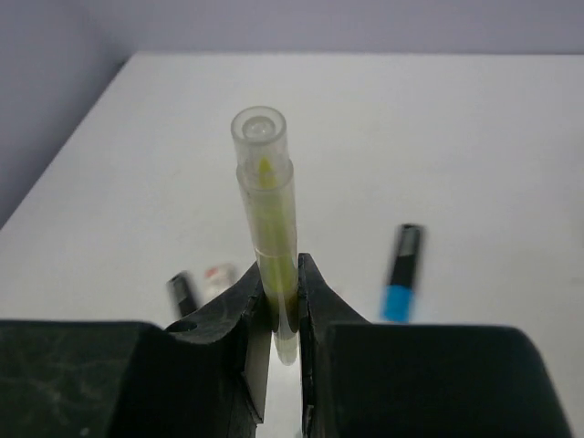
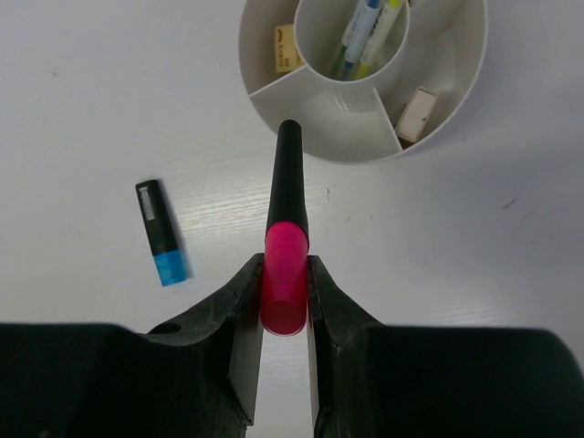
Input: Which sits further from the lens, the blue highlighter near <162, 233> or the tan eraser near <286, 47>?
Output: blue highlighter
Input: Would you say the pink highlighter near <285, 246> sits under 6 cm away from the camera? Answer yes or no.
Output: No.
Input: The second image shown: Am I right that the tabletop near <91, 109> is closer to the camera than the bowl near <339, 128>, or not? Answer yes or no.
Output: No.
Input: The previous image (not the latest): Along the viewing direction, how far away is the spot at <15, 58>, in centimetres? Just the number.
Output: 61.4
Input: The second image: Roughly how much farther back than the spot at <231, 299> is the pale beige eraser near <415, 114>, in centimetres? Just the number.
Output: 12.5
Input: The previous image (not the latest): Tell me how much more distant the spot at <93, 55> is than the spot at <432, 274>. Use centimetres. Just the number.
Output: 36.6
